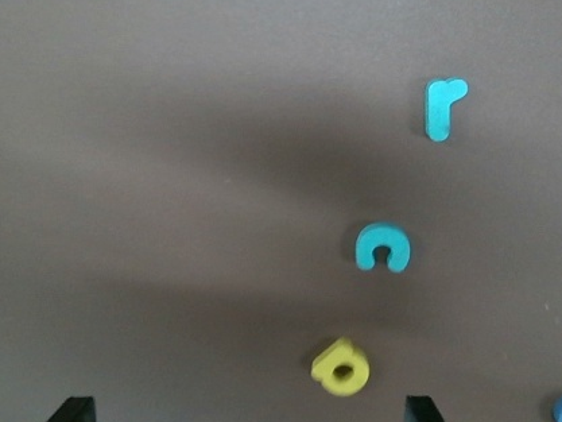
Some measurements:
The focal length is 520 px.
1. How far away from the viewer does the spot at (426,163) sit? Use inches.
9 in
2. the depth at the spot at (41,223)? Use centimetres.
25 cm
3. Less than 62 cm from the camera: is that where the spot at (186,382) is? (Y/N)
Y
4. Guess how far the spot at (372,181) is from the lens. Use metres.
0.23 m
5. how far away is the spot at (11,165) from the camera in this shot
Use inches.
10 in
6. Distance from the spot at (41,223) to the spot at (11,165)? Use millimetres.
30 mm
